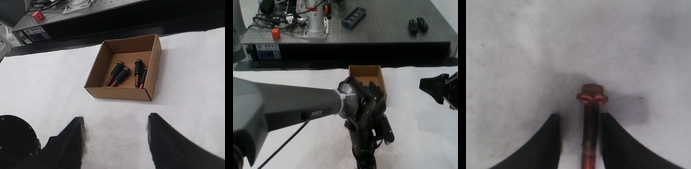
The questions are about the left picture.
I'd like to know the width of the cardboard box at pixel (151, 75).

15.4 cm

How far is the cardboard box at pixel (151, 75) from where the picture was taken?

35.3 cm

